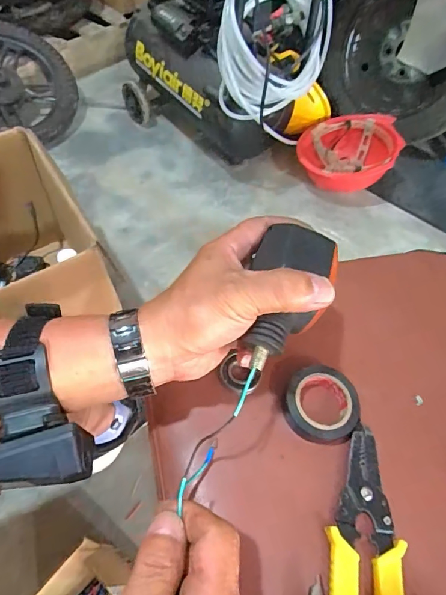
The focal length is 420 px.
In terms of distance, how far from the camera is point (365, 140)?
1068 mm

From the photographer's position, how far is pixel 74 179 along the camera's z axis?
108.9 centimetres

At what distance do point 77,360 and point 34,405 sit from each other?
3.8cm

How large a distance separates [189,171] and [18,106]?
0.49 m

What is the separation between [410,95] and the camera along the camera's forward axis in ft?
3.46

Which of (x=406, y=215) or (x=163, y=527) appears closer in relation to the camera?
(x=163, y=527)

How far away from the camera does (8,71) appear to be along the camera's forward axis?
110.7cm

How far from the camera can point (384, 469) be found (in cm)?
31.2

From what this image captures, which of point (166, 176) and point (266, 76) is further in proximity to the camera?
point (166, 176)

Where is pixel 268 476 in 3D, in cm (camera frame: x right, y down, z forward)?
(3.4, 13.1, 30.7)

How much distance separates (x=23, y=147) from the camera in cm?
73.4

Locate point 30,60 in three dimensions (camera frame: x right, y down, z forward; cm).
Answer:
(-53.8, -66.3, 116.6)

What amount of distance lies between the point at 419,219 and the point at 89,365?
3.360 ft

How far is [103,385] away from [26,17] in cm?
136.1

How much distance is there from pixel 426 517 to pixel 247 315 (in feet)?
0.66

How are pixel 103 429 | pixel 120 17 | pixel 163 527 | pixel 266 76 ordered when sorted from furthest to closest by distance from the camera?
pixel 120 17 > pixel 266 76 > pixel 103 429 > pixel 163 527

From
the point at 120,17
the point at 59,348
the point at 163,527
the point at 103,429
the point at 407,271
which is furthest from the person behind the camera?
the point at 120,17

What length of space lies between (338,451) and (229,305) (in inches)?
6.05

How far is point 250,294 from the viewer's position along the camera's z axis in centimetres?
24.9

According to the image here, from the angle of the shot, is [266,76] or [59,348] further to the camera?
[266,76]

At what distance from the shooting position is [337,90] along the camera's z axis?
1.15m

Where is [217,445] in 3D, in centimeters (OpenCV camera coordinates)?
(-0.4, 11.1, 31.3)

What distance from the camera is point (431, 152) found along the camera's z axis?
108.8 cm
